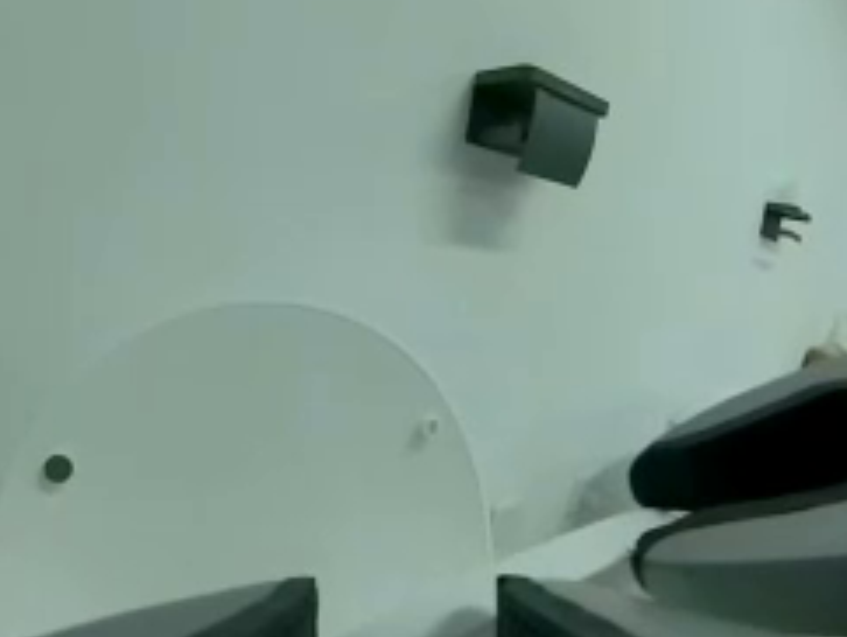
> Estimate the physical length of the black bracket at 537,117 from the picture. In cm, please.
18.3 centimetres
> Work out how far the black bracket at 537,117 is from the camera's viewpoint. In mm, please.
627 millimetres
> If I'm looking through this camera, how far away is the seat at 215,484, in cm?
31.2 centimetres
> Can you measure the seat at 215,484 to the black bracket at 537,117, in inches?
21.9 inches
